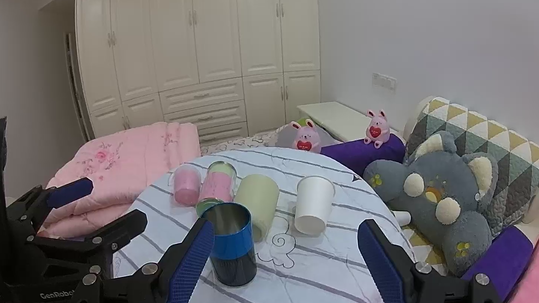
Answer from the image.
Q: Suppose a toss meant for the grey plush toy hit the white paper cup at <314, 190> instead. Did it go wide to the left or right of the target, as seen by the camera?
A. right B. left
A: B.
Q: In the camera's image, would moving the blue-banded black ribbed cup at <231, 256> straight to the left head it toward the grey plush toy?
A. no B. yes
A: A.
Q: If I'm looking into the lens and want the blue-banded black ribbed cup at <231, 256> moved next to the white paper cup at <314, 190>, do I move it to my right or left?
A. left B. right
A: A.
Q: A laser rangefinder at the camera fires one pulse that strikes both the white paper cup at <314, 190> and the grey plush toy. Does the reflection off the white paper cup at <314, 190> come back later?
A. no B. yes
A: A.
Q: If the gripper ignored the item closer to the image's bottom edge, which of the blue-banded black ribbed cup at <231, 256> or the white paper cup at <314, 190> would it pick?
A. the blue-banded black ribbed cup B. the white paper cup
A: B.
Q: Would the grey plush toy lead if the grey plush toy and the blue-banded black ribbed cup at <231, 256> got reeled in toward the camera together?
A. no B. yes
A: A.
